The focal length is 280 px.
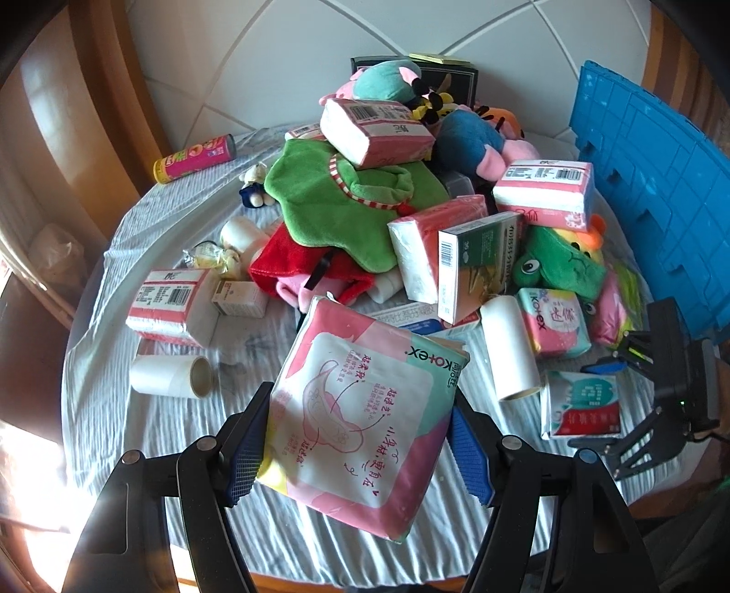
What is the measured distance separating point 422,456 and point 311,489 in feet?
0.136

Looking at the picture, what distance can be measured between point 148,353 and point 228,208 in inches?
11.08

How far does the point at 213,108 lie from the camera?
0.595 metres

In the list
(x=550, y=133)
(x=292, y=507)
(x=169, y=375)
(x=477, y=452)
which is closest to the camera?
(x=477, y=452)

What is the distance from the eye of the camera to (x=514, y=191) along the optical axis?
0.280 m

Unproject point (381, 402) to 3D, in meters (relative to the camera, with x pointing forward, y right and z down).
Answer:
(0.095, 0.006, 0.037)

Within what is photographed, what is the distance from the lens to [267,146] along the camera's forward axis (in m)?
0.585

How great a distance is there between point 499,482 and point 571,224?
0.298 m

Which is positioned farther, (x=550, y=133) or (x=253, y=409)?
(x=550, y=133)

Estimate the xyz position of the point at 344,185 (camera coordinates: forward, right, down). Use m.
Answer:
(0.273, -0.021, -0.114)

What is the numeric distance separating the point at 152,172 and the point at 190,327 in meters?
0.718

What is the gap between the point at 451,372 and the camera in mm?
101

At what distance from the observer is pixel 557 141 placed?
63.1 cm

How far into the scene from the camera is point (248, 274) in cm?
32.0

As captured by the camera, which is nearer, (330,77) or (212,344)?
(212,344)

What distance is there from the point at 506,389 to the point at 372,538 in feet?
0.608

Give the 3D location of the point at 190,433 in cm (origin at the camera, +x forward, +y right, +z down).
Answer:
(23.8, -19.0, 14.6)

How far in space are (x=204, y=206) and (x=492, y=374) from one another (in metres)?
0.511

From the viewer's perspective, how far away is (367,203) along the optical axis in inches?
10.93

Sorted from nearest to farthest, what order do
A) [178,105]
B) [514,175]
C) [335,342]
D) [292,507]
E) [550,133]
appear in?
[335,342], [292,507], [514,175], [178,105], [550,133]

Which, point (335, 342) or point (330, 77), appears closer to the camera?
point (335, 342)

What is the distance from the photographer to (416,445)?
0.293 feet

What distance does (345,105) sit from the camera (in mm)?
263
